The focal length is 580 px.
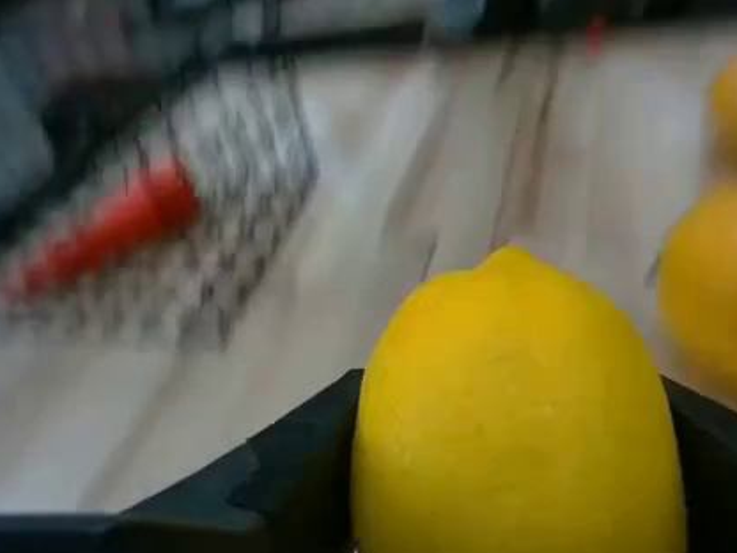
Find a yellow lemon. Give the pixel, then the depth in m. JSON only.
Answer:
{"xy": [516, 438], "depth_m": 0.066}

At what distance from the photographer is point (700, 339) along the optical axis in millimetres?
211

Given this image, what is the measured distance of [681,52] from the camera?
17.80 inches

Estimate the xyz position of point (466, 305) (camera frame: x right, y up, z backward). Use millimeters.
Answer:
(14, -4, -80)

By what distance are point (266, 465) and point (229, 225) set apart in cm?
38.0

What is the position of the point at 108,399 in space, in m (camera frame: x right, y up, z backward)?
(-0.141, -0.068, -0.336)

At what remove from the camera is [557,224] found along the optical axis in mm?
337

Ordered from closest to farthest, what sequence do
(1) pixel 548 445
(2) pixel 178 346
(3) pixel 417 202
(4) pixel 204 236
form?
(1) pixel 548 445 → (2) pixel 178 346 → (3) pixel 417 202 → (4) pixel 204 236

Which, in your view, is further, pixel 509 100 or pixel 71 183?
pixel 71 183

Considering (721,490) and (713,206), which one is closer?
(721,490)

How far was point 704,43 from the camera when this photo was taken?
453mm

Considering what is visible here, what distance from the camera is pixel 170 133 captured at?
0.586 m

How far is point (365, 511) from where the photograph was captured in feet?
0.256

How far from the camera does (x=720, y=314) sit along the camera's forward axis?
0.200 m

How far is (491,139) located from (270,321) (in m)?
0.215

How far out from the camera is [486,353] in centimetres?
7.3

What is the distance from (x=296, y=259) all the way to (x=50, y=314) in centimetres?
17.1

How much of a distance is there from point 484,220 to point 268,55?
1.330ft
